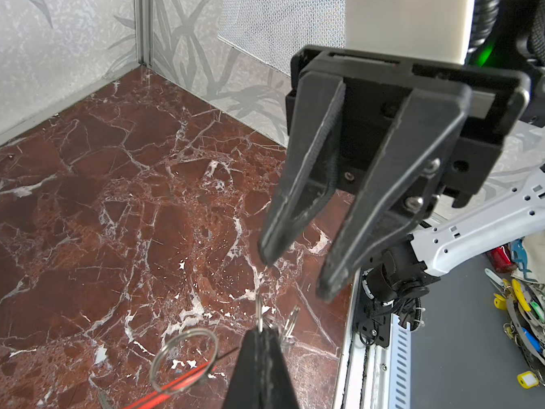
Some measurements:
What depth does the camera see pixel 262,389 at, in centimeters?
7.0cm.
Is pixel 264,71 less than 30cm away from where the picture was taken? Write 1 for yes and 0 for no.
0
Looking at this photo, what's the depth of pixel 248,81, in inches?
28.4in, roughly.
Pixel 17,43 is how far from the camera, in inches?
Roughly 18.1in.
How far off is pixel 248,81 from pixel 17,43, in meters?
Estimated: 0.476m.
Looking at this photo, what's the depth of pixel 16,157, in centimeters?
Around 47.3cm.
